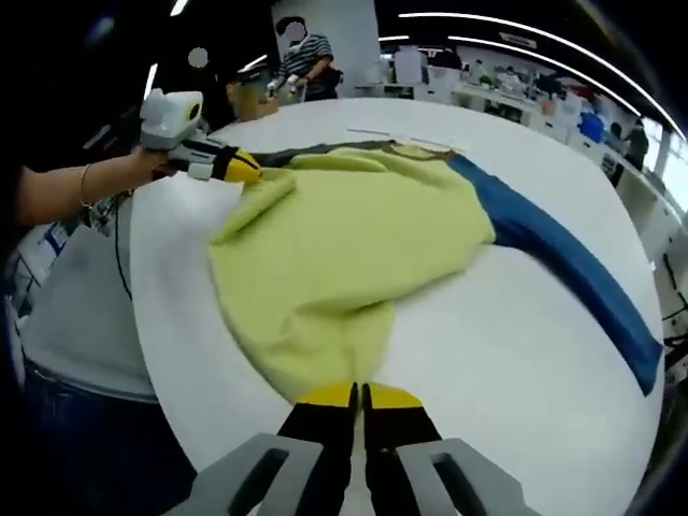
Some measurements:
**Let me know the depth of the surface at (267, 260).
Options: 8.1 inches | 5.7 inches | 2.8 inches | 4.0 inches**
8.1 inches

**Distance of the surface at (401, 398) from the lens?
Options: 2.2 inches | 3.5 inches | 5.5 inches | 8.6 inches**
3.5 inches

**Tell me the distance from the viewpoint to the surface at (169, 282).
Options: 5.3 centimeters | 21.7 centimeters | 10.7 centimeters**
21.7 centimeters

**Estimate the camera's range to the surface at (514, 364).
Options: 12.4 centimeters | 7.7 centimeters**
12.4 centimeters

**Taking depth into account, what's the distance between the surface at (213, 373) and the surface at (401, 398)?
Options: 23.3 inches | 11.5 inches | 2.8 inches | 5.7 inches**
5.7 inches

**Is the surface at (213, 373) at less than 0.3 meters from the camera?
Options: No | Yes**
Yes

